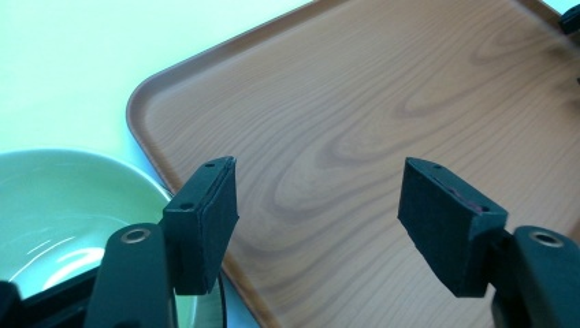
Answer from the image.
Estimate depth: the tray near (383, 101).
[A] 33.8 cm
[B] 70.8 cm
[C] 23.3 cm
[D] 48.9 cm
[C]
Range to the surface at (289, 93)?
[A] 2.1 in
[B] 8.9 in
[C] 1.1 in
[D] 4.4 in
[B]
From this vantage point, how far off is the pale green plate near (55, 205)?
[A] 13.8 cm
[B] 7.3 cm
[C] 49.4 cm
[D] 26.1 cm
[A]
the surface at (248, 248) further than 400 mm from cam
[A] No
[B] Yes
[A]
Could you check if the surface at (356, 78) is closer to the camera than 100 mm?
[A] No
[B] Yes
[A]
